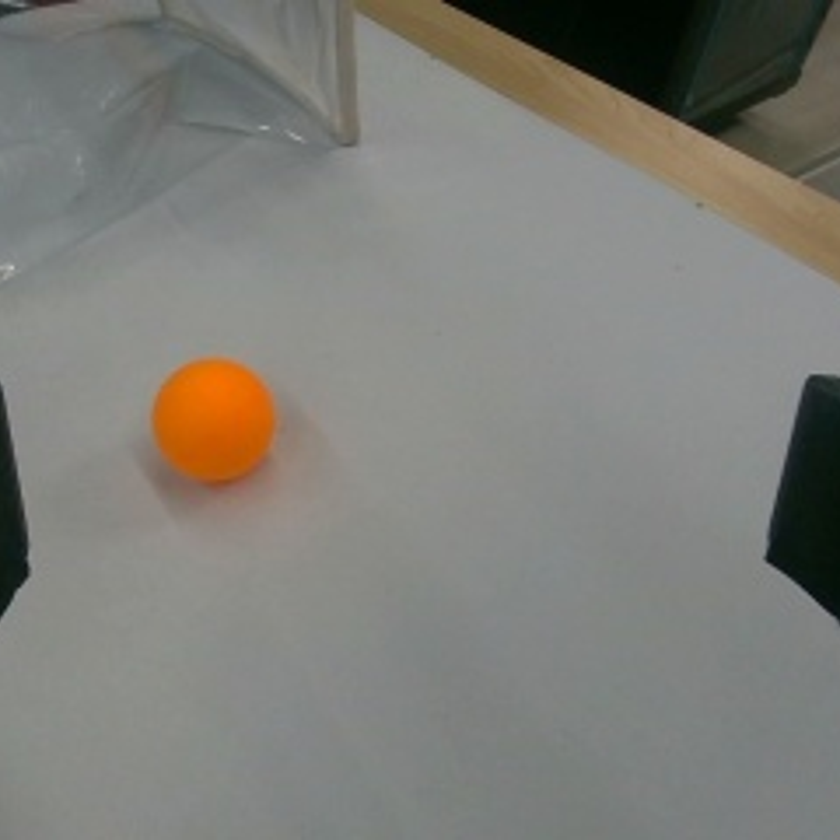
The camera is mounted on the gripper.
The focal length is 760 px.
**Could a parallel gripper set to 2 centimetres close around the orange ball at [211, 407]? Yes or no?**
No

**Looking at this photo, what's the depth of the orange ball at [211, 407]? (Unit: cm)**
The orange ball at [211, 407] sits about 23.8 centimetres away.

